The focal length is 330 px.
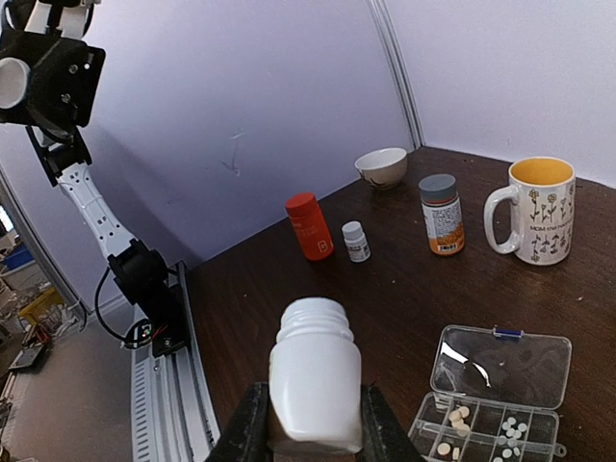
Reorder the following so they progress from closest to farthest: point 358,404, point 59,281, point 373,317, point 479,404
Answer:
point 358,404
point 479,404
point 373,317
point 59,281

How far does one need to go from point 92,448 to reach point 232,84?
0.730 m

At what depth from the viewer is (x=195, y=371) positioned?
408 millimetres

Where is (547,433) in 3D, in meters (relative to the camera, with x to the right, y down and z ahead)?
(0.194, 0.170, 0.184)

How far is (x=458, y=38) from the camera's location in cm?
59.9

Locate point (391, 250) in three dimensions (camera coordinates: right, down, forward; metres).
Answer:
(0.123, 0.035, 0.504)

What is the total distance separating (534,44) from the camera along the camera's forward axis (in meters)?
0.446

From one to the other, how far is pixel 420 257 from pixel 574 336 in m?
0.251

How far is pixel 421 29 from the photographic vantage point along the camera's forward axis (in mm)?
675

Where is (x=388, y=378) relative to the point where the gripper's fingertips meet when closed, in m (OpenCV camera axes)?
(0.077, 0.102, 0.219)

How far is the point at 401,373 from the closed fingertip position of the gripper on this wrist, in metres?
0.256

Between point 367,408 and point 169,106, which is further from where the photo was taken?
point 169,106

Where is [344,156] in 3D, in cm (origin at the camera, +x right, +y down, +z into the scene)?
(8.2, -18.7, 83.3)

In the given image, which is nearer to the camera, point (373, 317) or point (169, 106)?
point (373, 317)

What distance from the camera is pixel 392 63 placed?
2.637ft

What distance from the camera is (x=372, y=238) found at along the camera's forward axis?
0.552m

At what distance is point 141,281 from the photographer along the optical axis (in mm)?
455

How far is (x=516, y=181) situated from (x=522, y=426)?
26.0 centimetres

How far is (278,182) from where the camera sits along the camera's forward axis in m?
0.779

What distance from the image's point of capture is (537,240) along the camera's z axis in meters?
0.330

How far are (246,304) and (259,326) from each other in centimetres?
6.6

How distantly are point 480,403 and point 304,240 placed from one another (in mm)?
367

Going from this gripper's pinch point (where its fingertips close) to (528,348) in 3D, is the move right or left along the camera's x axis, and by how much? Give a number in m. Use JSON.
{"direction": "right", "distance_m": 0.193}

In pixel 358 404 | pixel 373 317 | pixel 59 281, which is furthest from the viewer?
pixel 59 281

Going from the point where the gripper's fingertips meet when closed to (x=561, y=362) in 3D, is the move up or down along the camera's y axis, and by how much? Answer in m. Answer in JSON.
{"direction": "down", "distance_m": 0.062}

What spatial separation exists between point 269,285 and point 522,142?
0.596 meters
